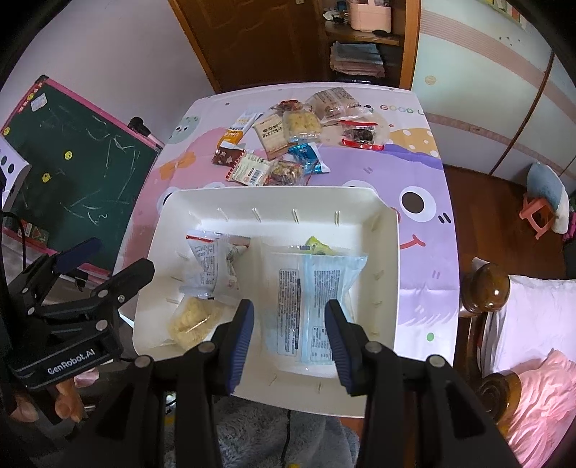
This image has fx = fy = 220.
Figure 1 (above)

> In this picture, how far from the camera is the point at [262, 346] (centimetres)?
Around 27.7 centimetres.
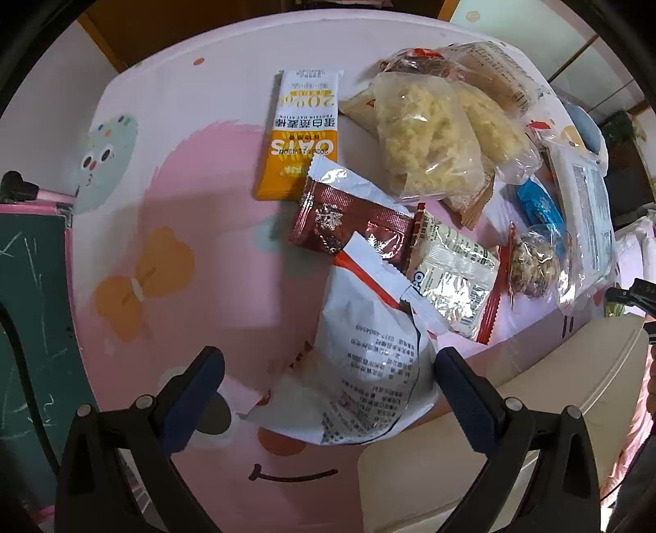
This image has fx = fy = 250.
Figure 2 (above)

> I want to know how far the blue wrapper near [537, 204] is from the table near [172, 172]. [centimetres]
Around 28.1 centimetres.
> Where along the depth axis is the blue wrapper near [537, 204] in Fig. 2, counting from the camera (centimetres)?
Around 14.5 centimetres.
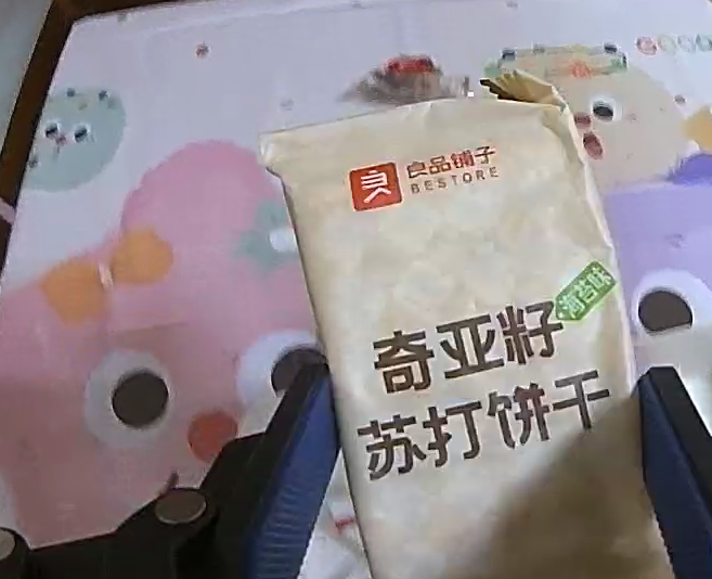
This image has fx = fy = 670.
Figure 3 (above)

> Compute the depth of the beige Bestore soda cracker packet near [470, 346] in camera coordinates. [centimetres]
Around 11.3 centimetres.
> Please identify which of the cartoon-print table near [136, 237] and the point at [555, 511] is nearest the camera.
The point at [555, 511].
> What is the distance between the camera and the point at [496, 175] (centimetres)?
Around 11.6 centimetres.
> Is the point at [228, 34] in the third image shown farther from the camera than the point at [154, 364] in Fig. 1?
Yes.
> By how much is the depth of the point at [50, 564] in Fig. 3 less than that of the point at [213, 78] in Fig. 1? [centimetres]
116.0 centimetres.
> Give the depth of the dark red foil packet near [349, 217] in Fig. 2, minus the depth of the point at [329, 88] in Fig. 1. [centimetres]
-31.0 centimetres.
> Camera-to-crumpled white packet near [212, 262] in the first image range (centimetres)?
Around 26.3 centimetres.
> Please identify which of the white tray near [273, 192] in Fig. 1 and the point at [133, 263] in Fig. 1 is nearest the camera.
The point at [133, 263] in Fig. 1.
